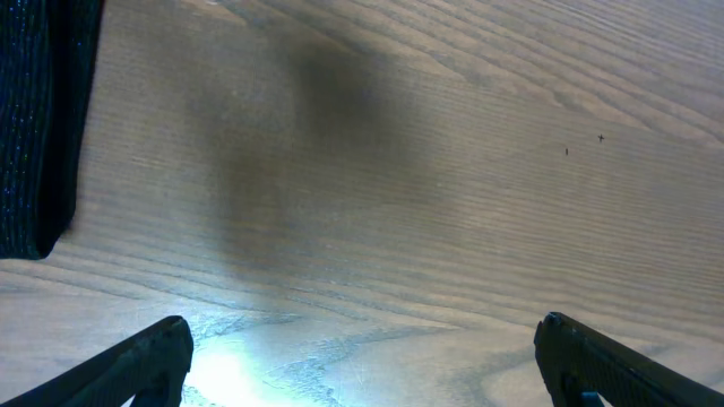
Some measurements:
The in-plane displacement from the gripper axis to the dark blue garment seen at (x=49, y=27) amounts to 164 millimeters to the left and 71 millimeters up.
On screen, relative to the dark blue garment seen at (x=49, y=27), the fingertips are lower.
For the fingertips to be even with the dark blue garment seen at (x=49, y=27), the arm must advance 140 millimeters.
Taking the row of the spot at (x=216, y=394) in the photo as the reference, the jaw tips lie above it.
